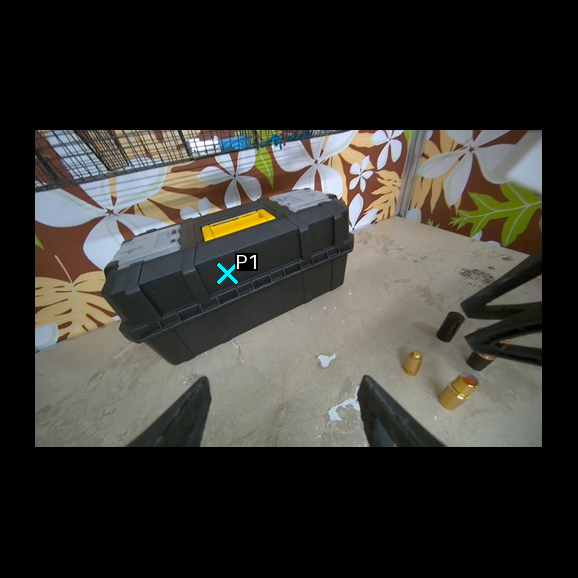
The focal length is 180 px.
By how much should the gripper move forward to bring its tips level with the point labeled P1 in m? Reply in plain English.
The point labeled P1 is 0.190 m ahead.

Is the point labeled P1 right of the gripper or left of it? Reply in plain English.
I'm going with left.

